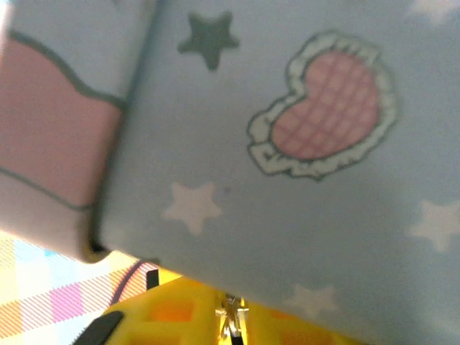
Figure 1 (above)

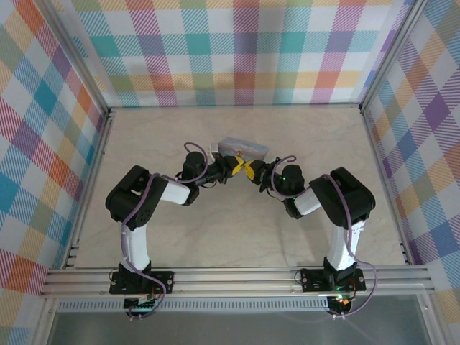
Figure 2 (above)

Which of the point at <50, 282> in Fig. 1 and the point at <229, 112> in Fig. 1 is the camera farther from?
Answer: The point at <50, 282> in Fig. 1
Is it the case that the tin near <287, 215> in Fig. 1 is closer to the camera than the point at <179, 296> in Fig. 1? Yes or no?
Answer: Yes
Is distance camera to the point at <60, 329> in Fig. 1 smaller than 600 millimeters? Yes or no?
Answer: No
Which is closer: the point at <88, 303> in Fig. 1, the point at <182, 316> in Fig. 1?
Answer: The point at <182, 316> in Fig. 1
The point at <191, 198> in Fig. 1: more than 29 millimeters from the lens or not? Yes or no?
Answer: Yes
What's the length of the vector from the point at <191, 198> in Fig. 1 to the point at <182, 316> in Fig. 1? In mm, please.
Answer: 33 millimeters
